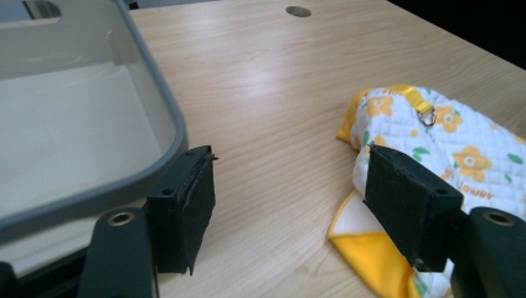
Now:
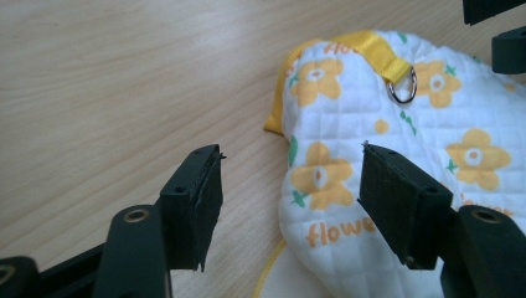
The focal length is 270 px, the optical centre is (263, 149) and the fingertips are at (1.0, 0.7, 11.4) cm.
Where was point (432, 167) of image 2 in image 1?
[444, 164]
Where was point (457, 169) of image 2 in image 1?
[459, 168]
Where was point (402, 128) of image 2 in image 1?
[426, 137]
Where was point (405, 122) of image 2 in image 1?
[428, 135]
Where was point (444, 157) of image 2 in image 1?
[451, 159]
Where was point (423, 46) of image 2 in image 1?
[440, 98]
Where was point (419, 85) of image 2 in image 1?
[437, 118]
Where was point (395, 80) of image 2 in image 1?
[422, 111]
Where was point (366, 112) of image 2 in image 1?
[406, 125]
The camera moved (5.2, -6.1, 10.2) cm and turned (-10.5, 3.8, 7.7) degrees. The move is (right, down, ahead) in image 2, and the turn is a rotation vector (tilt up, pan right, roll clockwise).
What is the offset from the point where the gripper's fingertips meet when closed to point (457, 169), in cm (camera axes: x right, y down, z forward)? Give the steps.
Match in image 1: (459, 168)
Lens distortion: small
Corrected for the turn = (459, 168) rotated by (10.5, -3.8, -7.7) degrees = (433, 94)
Parallax in y = 94 - 169 = -75 px
Pixels from centre = 94 - 149 = -55 px
Depth = (focal length * move down - pixels from centre * move ahead) / parallax = (270 * (-6.1) - (-55) * 10.2) / (-75) = (-1647 - (-561)) / (-75) = -1086 / (-75) = 14.5 cm
Right of the camera = (x - centre x) * depth / focal length = (457 - 263) * 14.5 / 270 = 10.4 cm
Down from the camera = (y - centre y) * depth / focal length = (169 - 149) * 14.5 / 270 = 1.1 cm
Offset = (right, down, depth) - fingertips = (10.4, 1.1, 14.5) - (1.0, 0.7, 11.4) = (9.4, 0.4, 3.1) cm
If I closed now, would that point be between the fingertips? no
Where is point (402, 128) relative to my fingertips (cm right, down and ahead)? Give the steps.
Match in image 1: (426, 137)
Lens distortion: small
Corrected for the turn = (426, 137) rotated by (10.5, -3.8, -7.7) degrees = (401, 67)
Parallax in y = 67 - 128 = -61 px
Pixels from centre = 67 - 149 = -82 px
Depth = (focal length * move down - pixels from centre * move ahead) / parallax = (270 * (-6.1) - (-82) * 10.2) / (-61) = (-1647 - (-836.4)) / (-61) = -810.6 / (-61) = 13.3 cm
Right of the camera = (x - centre x) * depth / focal length = (402 - 263) * 13.3 / 270 = 6.8 cm
Down from the camera = (y - centre y) * depth / focal length = (128 - 149) * 13.3 / 270 = -1.0 cm
Offset = (right, down, depth) - fingertips = (6.8, -1.0, 13.3) - (1.0, 0.7, 11.4) = (5.8, -1.7, 1.9) cm
If I closed now, would that point be between the fingertips? no
